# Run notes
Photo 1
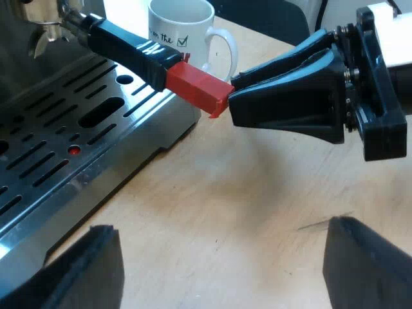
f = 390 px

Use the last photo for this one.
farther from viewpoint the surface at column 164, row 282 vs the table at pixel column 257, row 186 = the table at pixel column 257, row 186
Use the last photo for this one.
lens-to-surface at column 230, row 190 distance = 40.9 centimetres
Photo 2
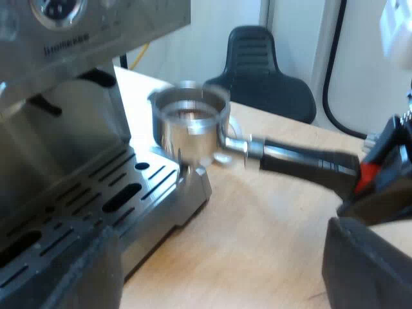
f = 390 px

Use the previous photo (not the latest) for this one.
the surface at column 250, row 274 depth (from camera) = 34.4 centimetres
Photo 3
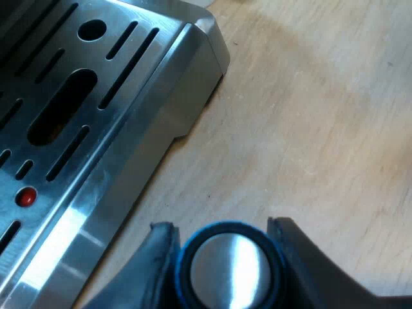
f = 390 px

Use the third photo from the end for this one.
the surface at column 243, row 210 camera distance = 39.2 centimetres
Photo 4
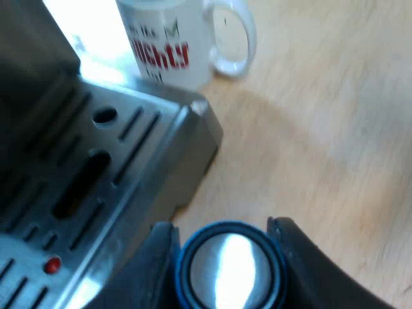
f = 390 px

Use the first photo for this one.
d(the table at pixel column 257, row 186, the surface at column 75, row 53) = 24.5 centimetres
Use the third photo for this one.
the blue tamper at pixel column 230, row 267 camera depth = 8.9 centimetres
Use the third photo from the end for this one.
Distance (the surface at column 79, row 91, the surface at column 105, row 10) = 16.8 centimetres
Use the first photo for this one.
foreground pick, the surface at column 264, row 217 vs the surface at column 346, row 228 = the surface at column 346, row 228
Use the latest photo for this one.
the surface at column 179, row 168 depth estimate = 27.9 centimetres
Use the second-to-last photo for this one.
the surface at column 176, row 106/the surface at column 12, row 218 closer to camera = the surface at column 12, row 218
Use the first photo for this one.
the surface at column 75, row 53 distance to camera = 42.6 centimetres
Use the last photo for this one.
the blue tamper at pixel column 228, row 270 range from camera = 8.9 centimetres
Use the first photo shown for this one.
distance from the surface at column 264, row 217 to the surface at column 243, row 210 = 2.2 centimetres
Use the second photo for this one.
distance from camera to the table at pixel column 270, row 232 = 47.6 centimetres
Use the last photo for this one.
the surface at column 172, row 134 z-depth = 27.9 centimetres
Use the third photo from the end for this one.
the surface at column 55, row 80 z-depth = 26.5 centimetres
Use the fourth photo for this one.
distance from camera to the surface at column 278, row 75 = 38.3 centimetres
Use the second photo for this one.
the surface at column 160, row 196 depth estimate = 43.6 centimetres
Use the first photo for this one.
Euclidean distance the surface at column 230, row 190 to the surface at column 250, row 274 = 9.6 centimetres
